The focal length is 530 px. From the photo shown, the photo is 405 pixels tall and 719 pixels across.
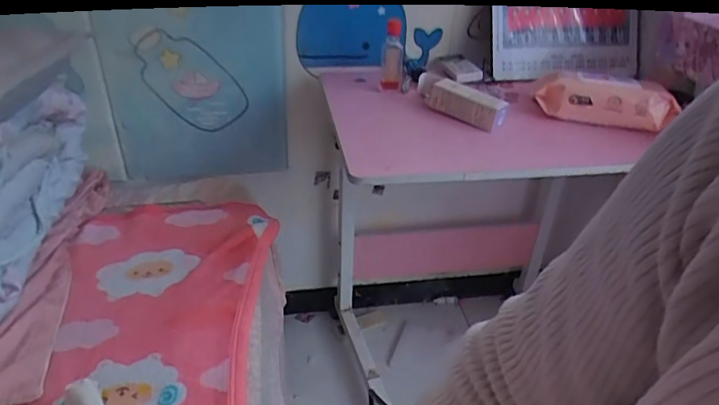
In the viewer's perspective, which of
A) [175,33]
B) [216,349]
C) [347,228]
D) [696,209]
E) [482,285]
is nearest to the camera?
[696,209]

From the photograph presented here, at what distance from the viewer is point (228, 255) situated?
838mm

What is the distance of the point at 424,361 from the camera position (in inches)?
48.10

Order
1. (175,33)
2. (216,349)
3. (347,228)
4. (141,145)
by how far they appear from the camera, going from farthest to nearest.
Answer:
(347,228), (141,145), (175,33), (216,349)

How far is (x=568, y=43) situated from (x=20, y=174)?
3.282 ft

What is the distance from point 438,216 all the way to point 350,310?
311 mm

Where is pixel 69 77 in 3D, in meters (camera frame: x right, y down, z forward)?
(-0.509, -0.219, 0.923)

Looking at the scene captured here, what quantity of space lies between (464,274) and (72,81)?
3.260 ft

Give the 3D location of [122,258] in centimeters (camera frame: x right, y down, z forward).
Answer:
(-39.5, 9.3, 87.7)

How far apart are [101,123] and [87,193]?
0.435ft

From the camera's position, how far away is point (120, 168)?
3.421 feet

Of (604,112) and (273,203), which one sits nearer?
(604,112)

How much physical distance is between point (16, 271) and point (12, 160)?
0.155 metres

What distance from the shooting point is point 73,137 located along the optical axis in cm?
91.7

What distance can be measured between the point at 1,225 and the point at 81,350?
0.201 m

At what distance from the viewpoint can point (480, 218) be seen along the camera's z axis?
1.269 m

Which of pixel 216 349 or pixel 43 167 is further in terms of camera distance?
pixel 43 167

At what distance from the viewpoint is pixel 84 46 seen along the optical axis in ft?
2.919

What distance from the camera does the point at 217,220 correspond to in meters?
0.916

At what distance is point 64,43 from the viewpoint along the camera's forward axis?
790 mm

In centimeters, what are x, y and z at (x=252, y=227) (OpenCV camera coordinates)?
(-18.4, 4.3, 90.4)

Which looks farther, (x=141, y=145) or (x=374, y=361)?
(x=374, y=361)

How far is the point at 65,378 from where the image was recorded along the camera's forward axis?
0.662m
